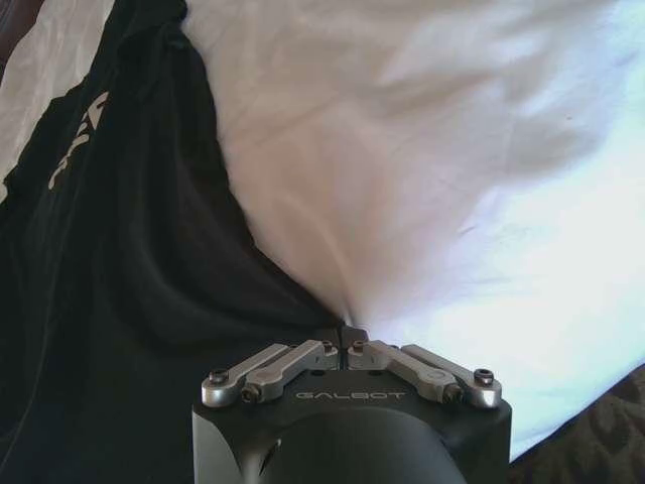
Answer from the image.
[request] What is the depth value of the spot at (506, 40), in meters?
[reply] ~0.198 meters
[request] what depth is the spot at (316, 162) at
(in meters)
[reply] ~0.249 meters
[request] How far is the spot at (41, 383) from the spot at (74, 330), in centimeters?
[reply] ~5.8 centimeters
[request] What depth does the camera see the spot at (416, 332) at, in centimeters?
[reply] ~20.4 centimeters
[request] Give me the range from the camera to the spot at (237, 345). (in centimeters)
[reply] ~25.1 centimeters
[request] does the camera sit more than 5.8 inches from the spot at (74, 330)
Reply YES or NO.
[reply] YES
